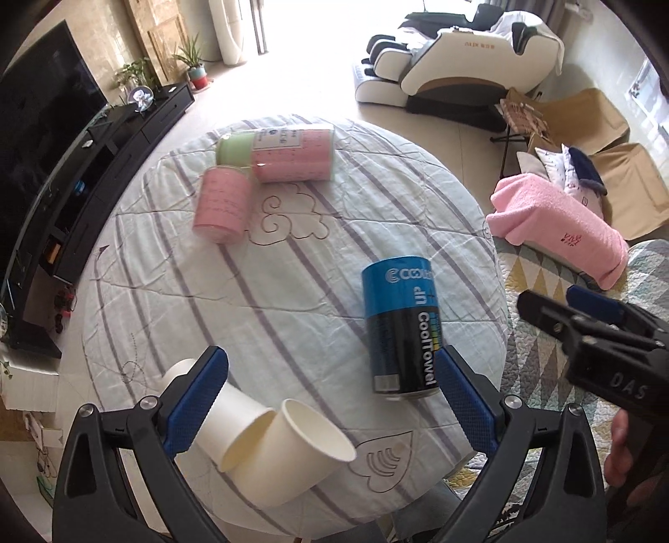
[request] Distance from camera to pixel 371,151 minus distance to the round cloth-covered table located at 176,267: what is it in centimetres?
[reply] 5.5
[request] Pixel 410,234 and pixel 345,61: which is further from the camera?
[reply] pixel 345,61
[request] Work out how far the round cloth-covered table located at 176,267 is from the pink cylinder located at 222,205. Report lengths in centimetres.
[reply] 9.8
[request] Depth ordering question: pixel 419,171 in front of the pink cylinder located at 222,205 relative to the camera?
[reply] Nope
[request] What's the range from the camera to pixel 155,359 in centimetres?
[reply] 22.2
